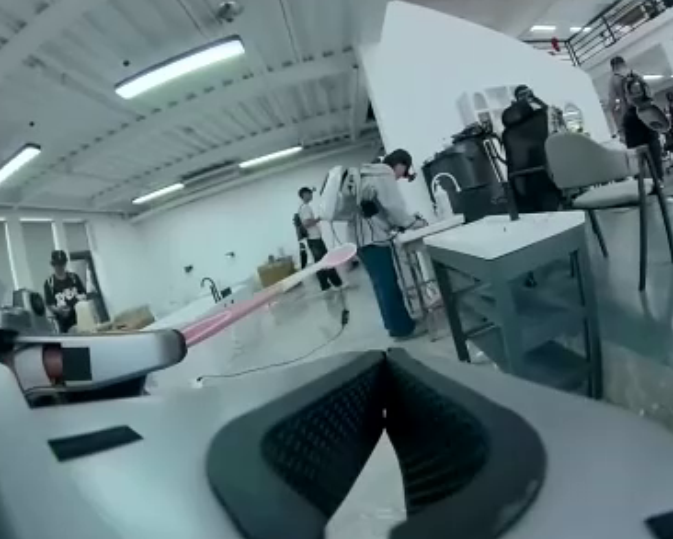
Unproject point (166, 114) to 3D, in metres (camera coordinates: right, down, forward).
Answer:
(-2.060, -1.677, 2.761)

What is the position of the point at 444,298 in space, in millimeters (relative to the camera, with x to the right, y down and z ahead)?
(548, 166, 1383)

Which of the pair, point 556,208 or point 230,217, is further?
point 230,217

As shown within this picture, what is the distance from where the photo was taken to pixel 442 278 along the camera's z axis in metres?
1.35

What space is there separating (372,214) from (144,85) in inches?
83.78

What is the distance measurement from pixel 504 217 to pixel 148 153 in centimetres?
474.5

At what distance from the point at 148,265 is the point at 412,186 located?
560.7 centimetres

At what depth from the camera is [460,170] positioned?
1.91m

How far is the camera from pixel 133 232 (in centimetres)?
533.0

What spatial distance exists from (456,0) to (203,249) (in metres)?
8.21

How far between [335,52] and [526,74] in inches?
109.67

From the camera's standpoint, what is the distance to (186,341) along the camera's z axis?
0.19 m

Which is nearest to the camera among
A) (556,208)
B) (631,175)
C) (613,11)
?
(631,175)

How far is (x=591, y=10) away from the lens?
2.80 meters

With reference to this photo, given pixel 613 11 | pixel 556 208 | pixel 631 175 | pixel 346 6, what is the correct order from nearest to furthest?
1. pixel 631 175
2. pixel 556 208
3. pixel 346 6
4. pixel 613 11

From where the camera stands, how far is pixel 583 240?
682mm

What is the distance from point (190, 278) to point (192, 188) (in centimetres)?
178.9

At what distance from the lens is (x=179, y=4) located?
137.2cm

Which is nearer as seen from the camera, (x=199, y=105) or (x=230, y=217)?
(x=199, y=105)

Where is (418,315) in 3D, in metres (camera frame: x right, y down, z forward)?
(0.651, 0.388, 2.219)

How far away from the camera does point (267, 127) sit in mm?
4057

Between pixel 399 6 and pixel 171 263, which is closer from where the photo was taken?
pixel 399 6

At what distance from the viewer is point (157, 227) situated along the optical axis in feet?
17.62
